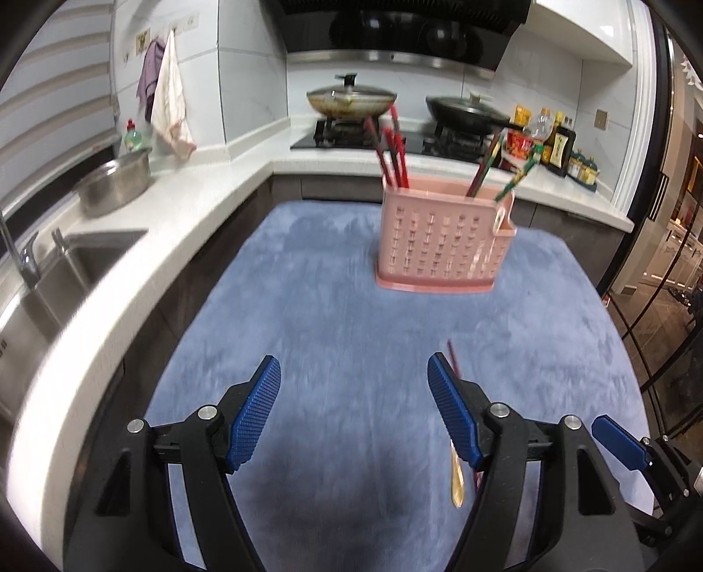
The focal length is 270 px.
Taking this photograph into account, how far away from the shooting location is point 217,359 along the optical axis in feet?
0.941

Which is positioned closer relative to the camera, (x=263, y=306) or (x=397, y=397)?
(x=397, y=397)

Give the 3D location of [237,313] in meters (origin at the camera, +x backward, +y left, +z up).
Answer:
(-0.339, 0.155, -0.038)

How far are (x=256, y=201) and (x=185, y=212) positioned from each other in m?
0.221

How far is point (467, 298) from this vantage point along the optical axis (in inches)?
14.43

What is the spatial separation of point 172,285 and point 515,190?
2.772 ft

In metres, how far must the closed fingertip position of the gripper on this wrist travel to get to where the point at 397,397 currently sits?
0.162

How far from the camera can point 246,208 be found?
22.53 inches

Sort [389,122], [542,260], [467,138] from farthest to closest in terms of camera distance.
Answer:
[389,122] → [467,138] → [542,260]

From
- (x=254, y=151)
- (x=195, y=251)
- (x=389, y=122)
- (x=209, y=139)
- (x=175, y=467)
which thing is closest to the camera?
(x=175, y=467)

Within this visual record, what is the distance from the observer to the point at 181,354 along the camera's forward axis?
28.5 cm

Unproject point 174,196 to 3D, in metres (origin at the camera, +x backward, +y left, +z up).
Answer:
(-0.501, 0.409, 0.204)

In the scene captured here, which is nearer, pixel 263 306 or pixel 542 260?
pixel 263 306

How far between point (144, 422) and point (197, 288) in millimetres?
434

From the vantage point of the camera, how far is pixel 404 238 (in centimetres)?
32.6

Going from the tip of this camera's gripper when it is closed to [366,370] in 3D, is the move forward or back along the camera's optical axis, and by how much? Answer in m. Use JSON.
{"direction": "forward", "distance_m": 0.155}

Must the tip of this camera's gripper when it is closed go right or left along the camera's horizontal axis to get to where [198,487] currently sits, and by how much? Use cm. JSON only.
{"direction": "left", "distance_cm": 3.7}

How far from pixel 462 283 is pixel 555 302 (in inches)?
7.26

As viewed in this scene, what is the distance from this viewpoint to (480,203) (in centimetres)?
27.8

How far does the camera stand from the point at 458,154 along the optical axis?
0.767 m

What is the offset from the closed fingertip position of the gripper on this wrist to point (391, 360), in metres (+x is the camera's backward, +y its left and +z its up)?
(-0.164, -0.045, -0.050)

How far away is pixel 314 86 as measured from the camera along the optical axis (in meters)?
0.970

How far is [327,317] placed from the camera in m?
0.340

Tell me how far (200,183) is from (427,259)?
1.815 ft

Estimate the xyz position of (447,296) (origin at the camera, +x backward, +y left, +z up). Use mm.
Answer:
(-370, -136, -15)

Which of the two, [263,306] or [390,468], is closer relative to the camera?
[390,468]

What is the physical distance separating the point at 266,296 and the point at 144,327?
7.60 inches
